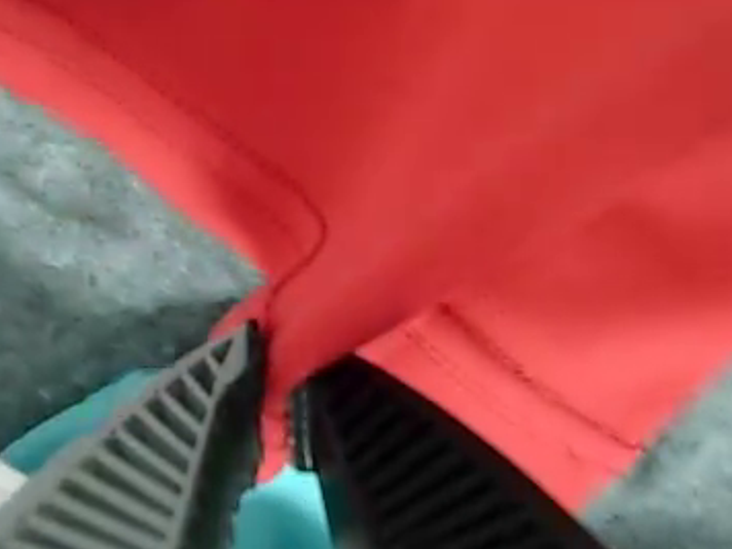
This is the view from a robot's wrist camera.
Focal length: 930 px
closer: the spot at (517, 412) or the spot at (730, 492) ... The spot at (517, 412).
farther target (the spot at (379, 451), the spot at (722, 299)) ... The spot at (722, 299).
the spot at (591, 393) distance from viewpoint ... 155mm.
depth reading for the spot at (29, 1) ... 142mm.
depth reading for the spot at (562, 251) ... 149mm.
